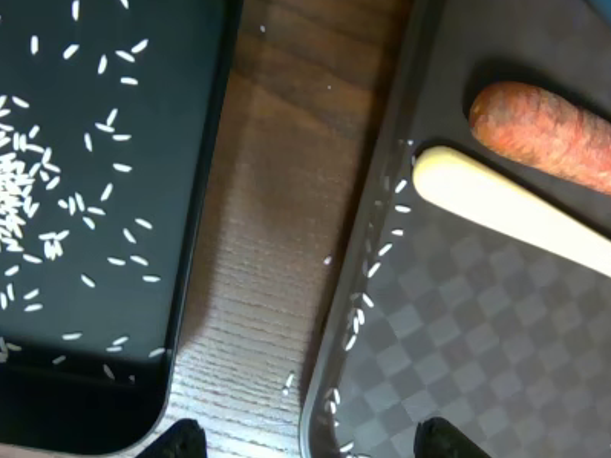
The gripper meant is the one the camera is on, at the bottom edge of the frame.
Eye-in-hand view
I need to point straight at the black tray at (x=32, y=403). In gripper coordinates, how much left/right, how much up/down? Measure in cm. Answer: 10.3 left / 5.6 down
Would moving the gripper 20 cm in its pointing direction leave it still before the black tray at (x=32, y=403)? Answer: No.
